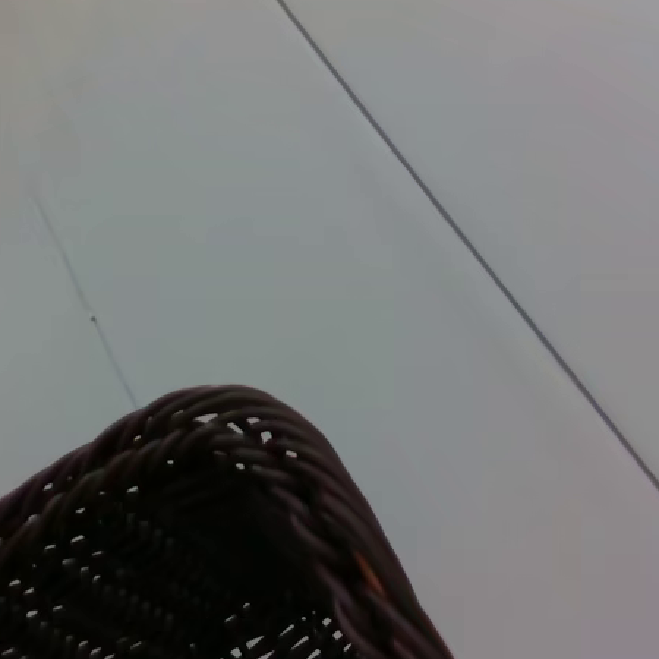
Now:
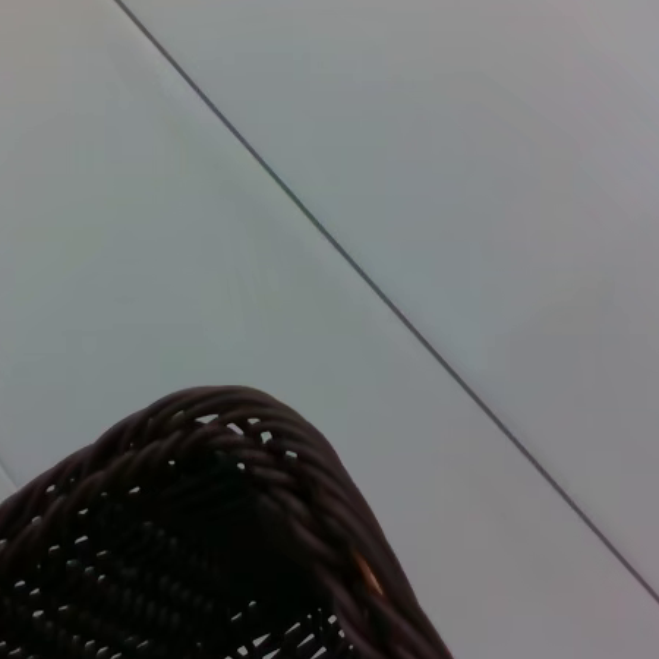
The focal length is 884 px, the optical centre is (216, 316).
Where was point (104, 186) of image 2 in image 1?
[329, 294]
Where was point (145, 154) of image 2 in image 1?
[374, 266]
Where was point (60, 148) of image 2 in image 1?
[288, 251]
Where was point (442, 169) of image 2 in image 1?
out of view
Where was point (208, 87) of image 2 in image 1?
[448, 203]
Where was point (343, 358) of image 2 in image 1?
[583, 523]
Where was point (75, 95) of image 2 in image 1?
[307, 199]
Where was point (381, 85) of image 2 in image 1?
[652, 222]
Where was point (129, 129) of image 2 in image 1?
[360, 239]
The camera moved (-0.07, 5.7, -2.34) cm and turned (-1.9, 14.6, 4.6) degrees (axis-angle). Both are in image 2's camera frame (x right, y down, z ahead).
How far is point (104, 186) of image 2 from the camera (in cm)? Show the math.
Match in image 1: (329, 294)
Lens distortion: small
With the camera's turn undone = (329, 294) rotated by (1.9, -14.6, -4.6) degrees = (99, 265)
Shift in y = 265 - 186 = 79 px
Pixels from centre = 265 - 316 = -51 px
Depth = (focal length * move down - pixels from centre * move ahead) / shift = (884 * 5.7 - (-51) * (-2.34)) / 79 = (5038.8 - 119.34) / 79 = 4919.46 / 79 = 62.3 cm
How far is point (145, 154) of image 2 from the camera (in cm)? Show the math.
Match in image 1: (374, 266)
Lens distortion: small
With the camera's turn undone = (374, 266) rotated by (1.9, -14.6, -4.6) degrees = (142, 234)
Shift in y = 234 - 154 = 80 px
Pixels from centre = 234 - 316 = -82 px
Depth = (focal length * move down - pixels from centre * move ahead) / shift = (884 * 5.7 - (-82) * (-2.34)) / 80 = (5038.8 - 191.88) / 80 = 4846.92 / 80 = 60.6 cm
